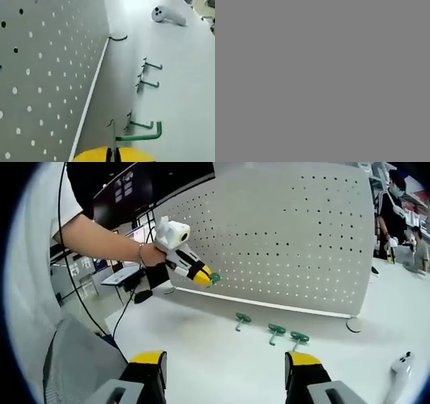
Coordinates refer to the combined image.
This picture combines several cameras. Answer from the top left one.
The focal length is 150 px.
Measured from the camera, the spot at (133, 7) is 63.7 centimetres away.
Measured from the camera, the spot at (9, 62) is 10.6 centimetres away.
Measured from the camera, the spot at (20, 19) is 11.2 centimetres away.
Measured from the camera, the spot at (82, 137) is 24.0 centimetres away.
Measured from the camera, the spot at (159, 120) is 23.9 centimetres away.
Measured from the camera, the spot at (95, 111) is 27.4 centimetres away.
